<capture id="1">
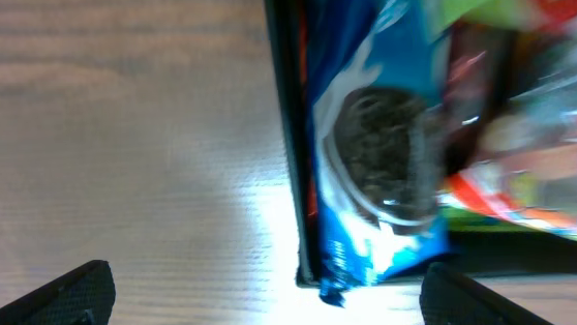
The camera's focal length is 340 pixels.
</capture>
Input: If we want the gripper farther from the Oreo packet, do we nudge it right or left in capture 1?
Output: Left
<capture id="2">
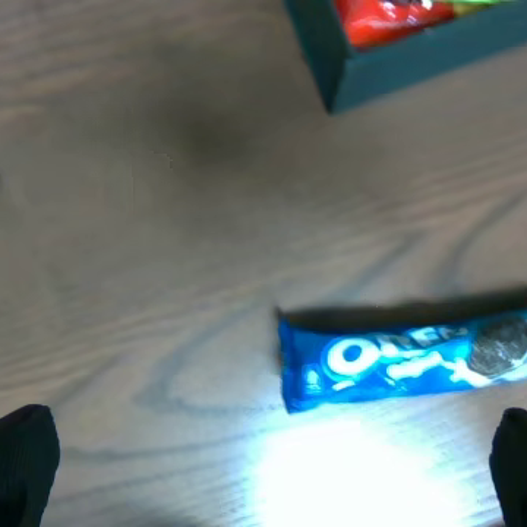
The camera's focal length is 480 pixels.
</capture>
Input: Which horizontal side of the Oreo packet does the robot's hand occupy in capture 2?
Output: Left
